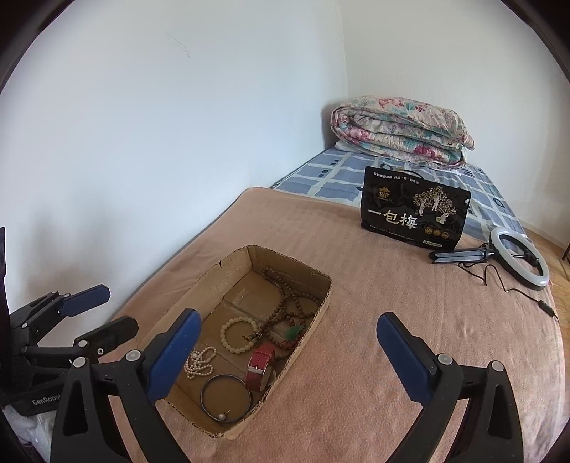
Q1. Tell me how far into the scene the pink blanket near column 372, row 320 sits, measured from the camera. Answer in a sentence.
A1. From the viewpoint of this photo, the pink blanket near column 372, row 320 is 312mm away.

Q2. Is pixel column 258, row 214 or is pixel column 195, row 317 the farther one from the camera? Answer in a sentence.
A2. Of pixel column 258, row 214 and pixel column 195, row 317, the one sitting further away is pixel column 258, row 214.

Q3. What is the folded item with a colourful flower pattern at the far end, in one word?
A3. Quilt

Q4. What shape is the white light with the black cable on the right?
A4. It is shaped like a ring.

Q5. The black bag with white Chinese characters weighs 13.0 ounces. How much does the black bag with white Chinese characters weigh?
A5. 13.0 ounces

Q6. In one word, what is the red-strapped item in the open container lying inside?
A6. Box

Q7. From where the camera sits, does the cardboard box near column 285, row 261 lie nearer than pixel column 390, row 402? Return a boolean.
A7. false

